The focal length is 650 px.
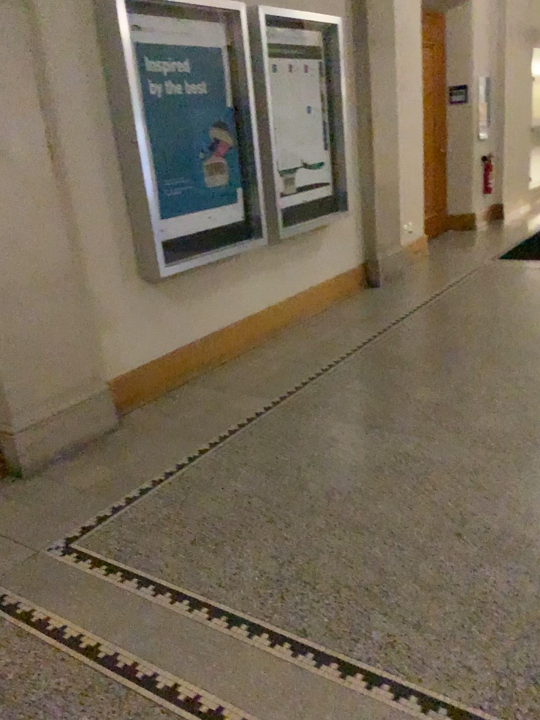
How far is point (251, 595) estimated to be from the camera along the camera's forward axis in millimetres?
2174

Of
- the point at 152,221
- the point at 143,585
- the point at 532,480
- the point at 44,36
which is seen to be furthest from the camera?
the point at 152,221

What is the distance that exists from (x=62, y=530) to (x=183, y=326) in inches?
71.3

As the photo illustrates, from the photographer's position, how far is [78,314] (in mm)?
3375

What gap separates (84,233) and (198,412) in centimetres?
114

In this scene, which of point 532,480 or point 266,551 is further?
point 532,480

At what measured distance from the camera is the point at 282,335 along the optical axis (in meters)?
4.91

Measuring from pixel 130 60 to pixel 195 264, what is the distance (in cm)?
121

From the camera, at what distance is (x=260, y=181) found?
4.50m

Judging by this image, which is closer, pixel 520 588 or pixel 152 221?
pixel 520 588

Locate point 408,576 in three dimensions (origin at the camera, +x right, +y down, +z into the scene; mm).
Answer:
(467, 728, 2193)

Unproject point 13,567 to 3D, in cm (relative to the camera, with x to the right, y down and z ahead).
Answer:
(-96, 77, 245)

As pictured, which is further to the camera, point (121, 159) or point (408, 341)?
point (408, 341)

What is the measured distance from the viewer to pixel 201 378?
4.17 m

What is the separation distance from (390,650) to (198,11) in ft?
11.8

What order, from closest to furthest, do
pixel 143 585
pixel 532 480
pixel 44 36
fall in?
pixel 143 585 < pixel 532 480 < pixel 44 36

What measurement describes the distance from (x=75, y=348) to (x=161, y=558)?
1.38 meters

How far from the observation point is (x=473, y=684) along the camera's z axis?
1752 millimetres

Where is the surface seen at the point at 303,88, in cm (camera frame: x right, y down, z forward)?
(26, -206, 496)

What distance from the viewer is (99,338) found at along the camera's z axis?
3597 mm

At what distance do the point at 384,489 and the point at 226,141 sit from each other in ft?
8.46

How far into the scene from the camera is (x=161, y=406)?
3.81 meters

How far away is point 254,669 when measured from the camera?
188 centimetres
